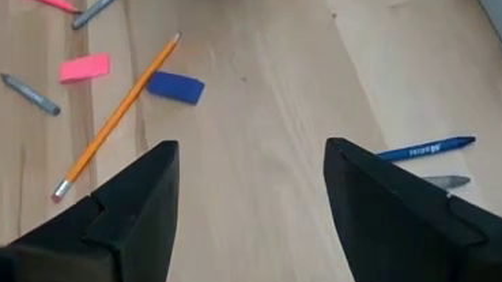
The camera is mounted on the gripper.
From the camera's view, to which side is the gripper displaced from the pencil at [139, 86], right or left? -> right
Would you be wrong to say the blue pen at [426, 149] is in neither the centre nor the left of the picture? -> no
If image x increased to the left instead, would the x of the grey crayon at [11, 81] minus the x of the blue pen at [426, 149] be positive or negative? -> positive
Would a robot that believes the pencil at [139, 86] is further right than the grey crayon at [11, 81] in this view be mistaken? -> no
